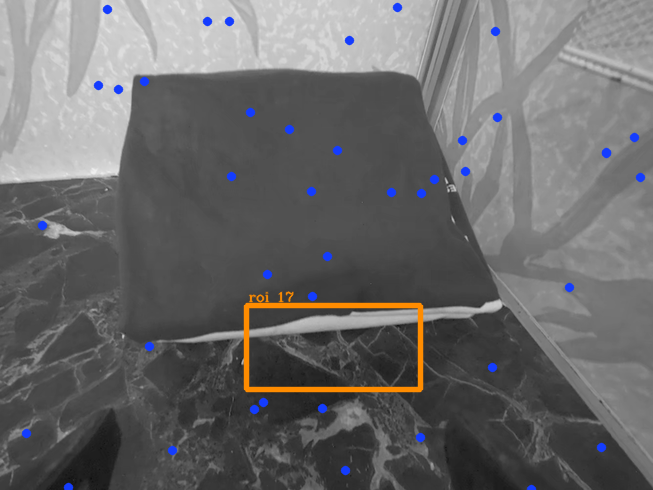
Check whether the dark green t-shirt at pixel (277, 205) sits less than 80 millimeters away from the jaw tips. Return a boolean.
False

